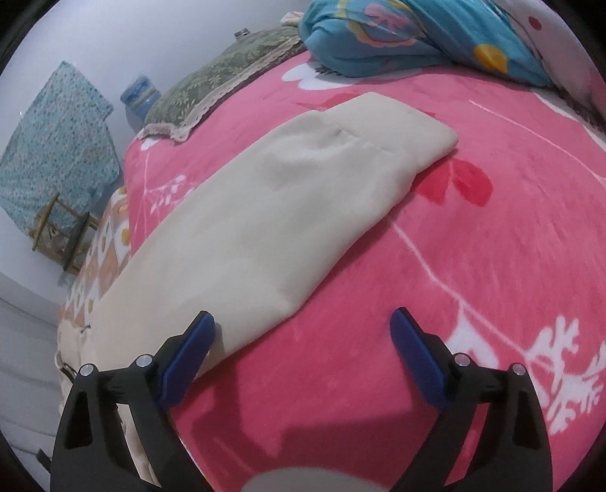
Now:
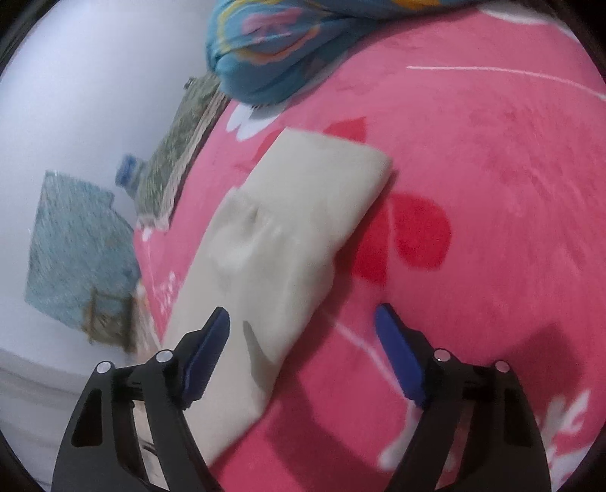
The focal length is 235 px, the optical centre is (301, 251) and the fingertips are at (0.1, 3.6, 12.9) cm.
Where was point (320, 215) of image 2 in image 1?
[410, 146]
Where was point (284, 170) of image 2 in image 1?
[373, 114]
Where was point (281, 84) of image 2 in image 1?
[362, 64]
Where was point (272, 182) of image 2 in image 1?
[362, 118]
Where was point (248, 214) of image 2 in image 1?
[332, 129]
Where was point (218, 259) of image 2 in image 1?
[281, 156]
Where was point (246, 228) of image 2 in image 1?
[325, 139]
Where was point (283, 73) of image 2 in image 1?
[368, 57]
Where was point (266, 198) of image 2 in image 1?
[353, 124]
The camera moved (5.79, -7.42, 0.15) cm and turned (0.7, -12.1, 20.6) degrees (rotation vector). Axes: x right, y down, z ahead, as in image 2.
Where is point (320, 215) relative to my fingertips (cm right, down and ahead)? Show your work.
Same point in image 1: (410, 146)
Lens distortion: too large to triangulate
Estimated depth ~ 11.5 cm
Right of the camera = (x - centre x) * depth / focal length = (320 - 301) * 11.5 / 235 = 0.9 cm
Down from the camera = (y - centre y) * depth / focal length = (215 - 251) * 11.5 / 235 = -1.8 cm
Offset = (right, down, depth) - fingertips = (0.9, -1.8, 11.5) - (0.1, 3.6, 12.9) = (0.8, -5.4, -1.4) cm
Between the fingers? no
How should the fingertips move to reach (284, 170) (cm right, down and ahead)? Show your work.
Same point in image 1: (373, 114)
Lens distortion: too large to triangulate
Estimated depth ~ 14.3 cm
Right of the camera ~ -1.1 cm
Down from the camera ~ -5.1 cm
Offset = (right, down, depth) - fingertips = (-1.1, -5.1, 14.3) - (0.1, 3.6, 12.9) = (-1.2, -8.7, 1.4) cm
Between the fingers? no
